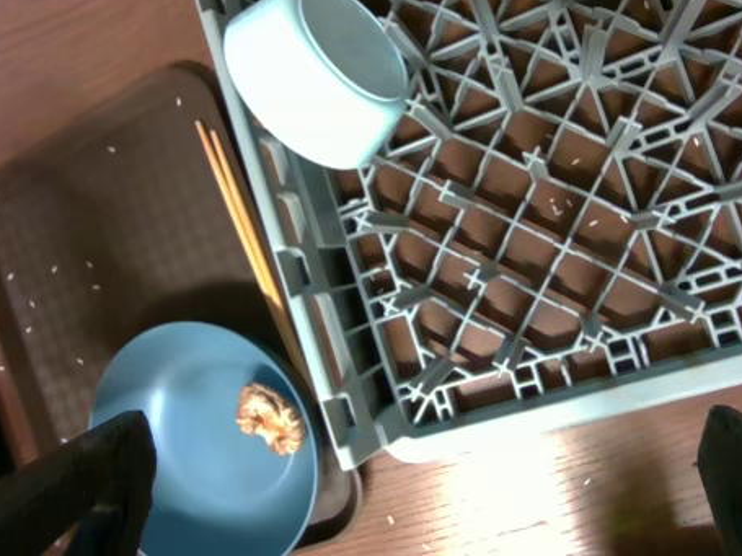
How far must the end effector travel sideways and vertically to aim directly at the blue plate at 234,491, in millimetres? A rough figure will do. left by 167 millimetres, down by 291 millimetres
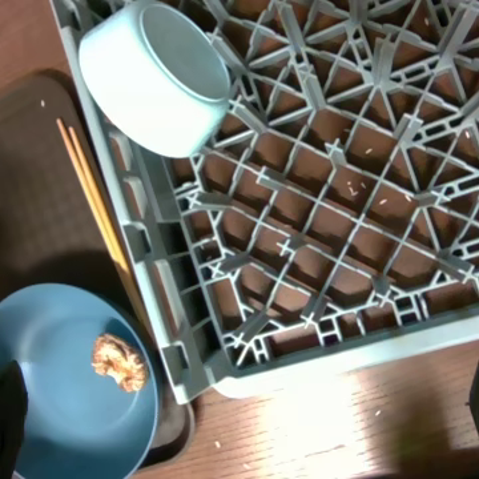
How far must the end effector travel sideways and vertically to aim directly at the blue plate at 91,423, in millimetres? A rough figure will do. left by 167 millimetres, down by 288 millimetres
